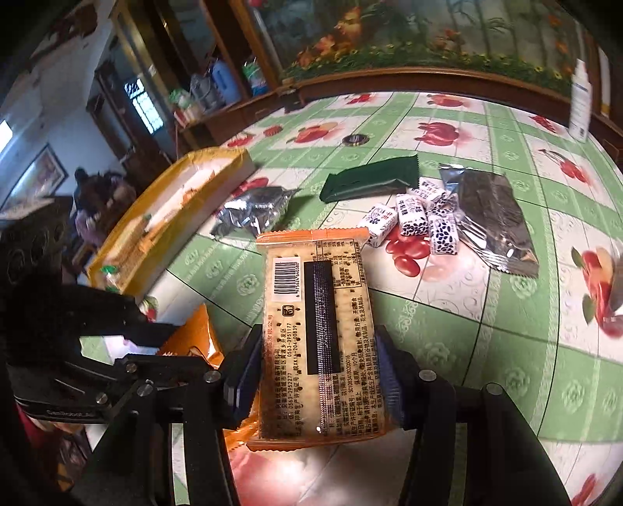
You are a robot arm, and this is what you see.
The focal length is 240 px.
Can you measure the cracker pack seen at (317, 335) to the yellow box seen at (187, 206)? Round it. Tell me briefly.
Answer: Roughly 0.23 m in a straight line.
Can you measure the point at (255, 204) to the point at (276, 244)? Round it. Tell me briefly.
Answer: Roughly 0.10 m in a straight line.
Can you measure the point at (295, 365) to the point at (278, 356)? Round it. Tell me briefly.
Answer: Roughly 0.01 m in a straight line.
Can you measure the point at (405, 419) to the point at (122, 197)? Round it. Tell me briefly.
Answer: Roughly 3.50 m in a straight line.
